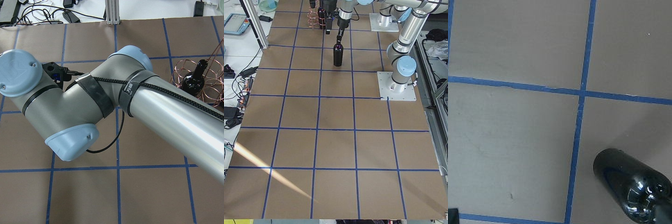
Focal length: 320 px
To line up with the bottle at pixel [632, 185], the gripper must shift right.
Relative to the camera, the bottle at pixel [632, 185] sits at a depth of 415 millimetres.
